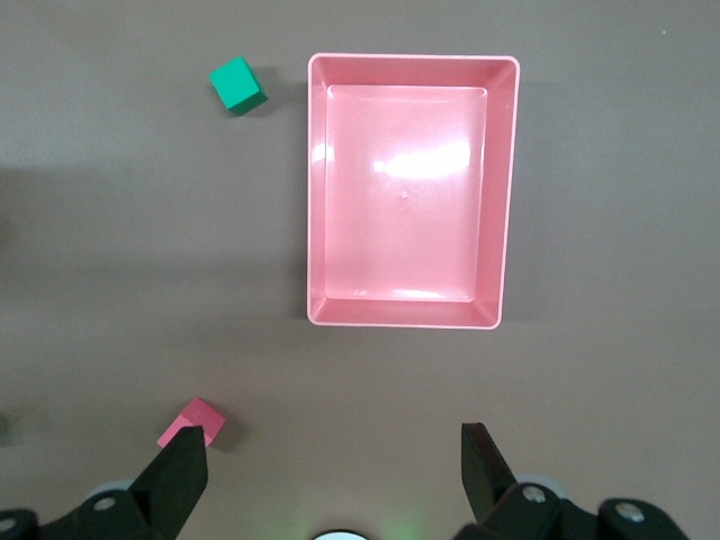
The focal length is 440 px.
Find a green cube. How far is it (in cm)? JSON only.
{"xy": [239, 84], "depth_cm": 54.3}
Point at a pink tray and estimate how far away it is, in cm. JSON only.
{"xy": [320, 203], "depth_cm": 58.3}
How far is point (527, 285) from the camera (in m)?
0.624
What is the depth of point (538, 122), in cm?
58.3
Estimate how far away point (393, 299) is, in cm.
63.7
